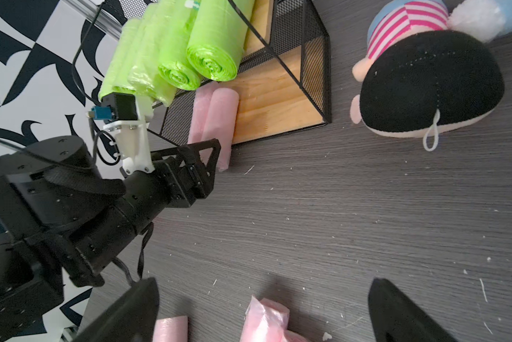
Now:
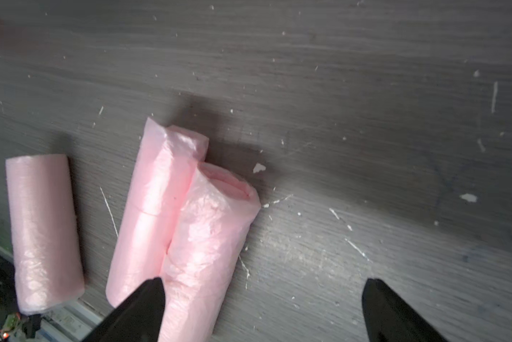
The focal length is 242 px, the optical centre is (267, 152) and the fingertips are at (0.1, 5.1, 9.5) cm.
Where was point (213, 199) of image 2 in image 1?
out of view
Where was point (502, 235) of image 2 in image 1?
out of view
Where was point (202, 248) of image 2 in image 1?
out of view
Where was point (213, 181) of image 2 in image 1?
out of view
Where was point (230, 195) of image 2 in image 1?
out of view
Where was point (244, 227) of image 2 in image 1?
out of view
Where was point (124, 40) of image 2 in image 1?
[233, 235]
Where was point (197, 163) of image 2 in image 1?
[283, 332]
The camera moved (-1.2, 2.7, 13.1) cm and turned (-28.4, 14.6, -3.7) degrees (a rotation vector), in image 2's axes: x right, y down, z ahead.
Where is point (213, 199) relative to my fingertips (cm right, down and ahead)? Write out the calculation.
In image 1: out of view, so can't triangulate
Estimated depth ≈ 15.5 cm
Right of the camera ≈ -3.5 cm
Down from the camera ≈ 2.8 cm
From the fingertips = (right, down, depth) - fingertips = (-3.5, 2.8, 15.5) - (0.1, 5.1, 9.5) = (-3.6, -2.3, 6.0) cm
Would closing now pinch that exact spot? no
